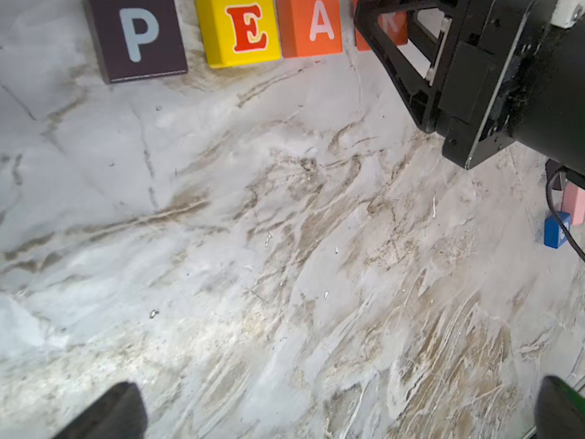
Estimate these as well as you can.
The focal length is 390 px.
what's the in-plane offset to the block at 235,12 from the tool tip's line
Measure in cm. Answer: Move 4.4 cm left and 7.1 cm up to align with the block at 235,12.
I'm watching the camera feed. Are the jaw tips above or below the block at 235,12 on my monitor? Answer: The jaw tips appear below the block at 235,12 in the picture.
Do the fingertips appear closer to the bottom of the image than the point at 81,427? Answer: No.
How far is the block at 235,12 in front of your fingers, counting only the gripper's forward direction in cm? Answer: Around 11.4 cm forward.
